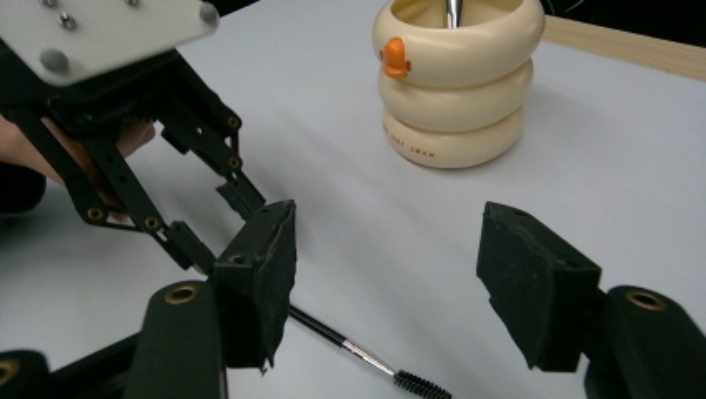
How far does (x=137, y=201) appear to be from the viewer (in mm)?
180

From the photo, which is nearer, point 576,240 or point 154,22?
point 154,22

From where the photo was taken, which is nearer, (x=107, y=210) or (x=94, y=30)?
(x=94, y=30)

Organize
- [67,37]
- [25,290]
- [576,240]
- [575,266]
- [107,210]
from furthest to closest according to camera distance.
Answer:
[25,290]
[576,240]
[107,210]
[67,37]
[575,266]

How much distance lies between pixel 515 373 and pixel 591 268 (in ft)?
0.404

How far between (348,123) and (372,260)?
0.471ft

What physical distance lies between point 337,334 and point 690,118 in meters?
0.289

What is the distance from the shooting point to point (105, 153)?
0.170 m

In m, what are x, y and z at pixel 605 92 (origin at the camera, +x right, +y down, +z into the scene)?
(0.205, -0.087, 0.291)

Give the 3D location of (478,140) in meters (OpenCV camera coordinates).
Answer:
(0.082, -0.038, 0.236)

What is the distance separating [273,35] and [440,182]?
13.78 inches

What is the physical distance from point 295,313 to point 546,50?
0.335 metres

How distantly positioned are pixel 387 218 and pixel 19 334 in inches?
9.83

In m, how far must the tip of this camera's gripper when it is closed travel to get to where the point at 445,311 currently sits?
0.104

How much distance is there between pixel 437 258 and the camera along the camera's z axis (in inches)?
8.45

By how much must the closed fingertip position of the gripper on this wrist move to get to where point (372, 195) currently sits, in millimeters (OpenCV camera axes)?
(5, -9, 145)

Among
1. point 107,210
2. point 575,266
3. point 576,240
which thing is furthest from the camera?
point 576,240

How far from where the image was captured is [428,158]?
0.249 m

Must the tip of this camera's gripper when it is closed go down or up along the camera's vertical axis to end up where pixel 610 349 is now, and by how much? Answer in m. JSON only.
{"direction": "down", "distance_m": 0.020}

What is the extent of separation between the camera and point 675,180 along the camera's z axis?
22.4 cm

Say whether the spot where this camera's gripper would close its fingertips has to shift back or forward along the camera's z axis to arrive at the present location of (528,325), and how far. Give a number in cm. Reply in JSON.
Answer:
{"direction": "back", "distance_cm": 3.5}

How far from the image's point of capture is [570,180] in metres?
0.237

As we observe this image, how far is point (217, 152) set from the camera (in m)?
0.196

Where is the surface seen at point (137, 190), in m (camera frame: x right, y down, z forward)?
(-0.108, -0.004, 0.181)

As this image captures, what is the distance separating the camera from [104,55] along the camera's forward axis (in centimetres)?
13.0

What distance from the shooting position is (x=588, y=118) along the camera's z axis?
0.898 ft
